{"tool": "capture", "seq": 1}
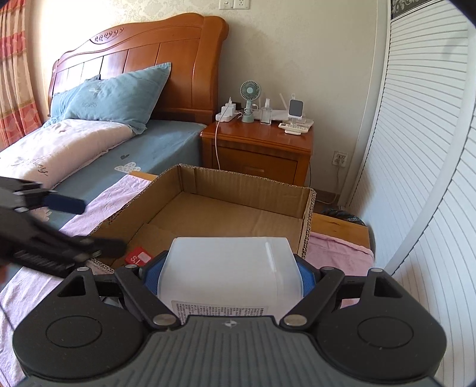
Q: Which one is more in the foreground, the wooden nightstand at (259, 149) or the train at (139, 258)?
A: train
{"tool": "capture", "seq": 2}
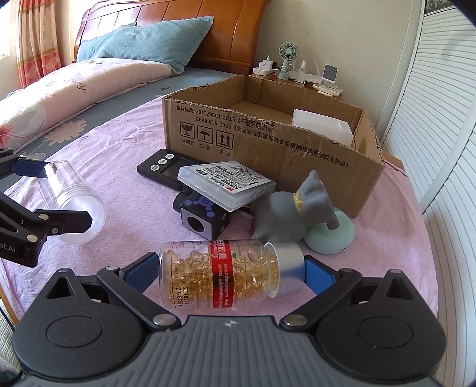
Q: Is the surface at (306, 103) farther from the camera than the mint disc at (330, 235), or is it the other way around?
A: surface at (306, 103)
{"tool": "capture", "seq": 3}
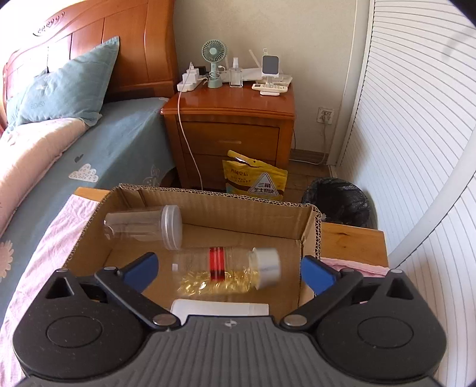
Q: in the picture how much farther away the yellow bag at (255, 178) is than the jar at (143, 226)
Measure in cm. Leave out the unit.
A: 56.5
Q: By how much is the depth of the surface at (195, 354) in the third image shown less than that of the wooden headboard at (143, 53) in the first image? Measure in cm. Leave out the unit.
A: 96.2
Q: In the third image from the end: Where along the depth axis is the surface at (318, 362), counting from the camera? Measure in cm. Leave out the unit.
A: 3.9
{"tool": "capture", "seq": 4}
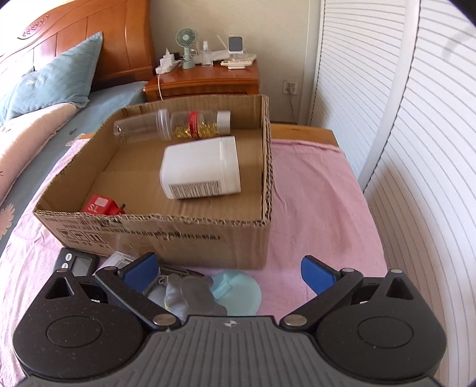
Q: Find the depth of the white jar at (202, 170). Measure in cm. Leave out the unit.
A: 22.1
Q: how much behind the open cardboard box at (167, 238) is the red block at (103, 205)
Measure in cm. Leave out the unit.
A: 4.9
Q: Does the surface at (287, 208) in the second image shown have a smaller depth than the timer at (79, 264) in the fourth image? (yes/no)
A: yes
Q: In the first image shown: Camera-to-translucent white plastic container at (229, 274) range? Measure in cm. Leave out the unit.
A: 10.4
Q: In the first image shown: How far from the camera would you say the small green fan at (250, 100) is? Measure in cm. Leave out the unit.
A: 98.0
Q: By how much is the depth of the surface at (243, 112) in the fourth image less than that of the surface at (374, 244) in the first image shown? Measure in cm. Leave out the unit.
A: 40.8
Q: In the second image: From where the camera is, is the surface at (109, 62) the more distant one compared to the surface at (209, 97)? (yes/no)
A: yes
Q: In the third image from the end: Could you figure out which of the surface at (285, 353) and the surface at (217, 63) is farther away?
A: surface at (217, 63)
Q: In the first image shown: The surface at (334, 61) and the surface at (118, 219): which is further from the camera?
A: surface at (334, 61)
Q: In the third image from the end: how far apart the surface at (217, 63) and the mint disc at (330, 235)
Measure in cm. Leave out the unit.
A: 116.7
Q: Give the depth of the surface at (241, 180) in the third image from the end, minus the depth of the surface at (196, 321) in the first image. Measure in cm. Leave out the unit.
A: 13.2
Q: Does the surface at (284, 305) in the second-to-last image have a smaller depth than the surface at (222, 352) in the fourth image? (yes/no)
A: no
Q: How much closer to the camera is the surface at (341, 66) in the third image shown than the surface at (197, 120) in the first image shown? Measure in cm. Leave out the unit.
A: 28.3
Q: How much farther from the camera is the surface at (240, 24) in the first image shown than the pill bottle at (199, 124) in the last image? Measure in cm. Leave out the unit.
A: 57.9
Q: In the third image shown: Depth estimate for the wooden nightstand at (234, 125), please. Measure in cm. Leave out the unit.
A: 73.3
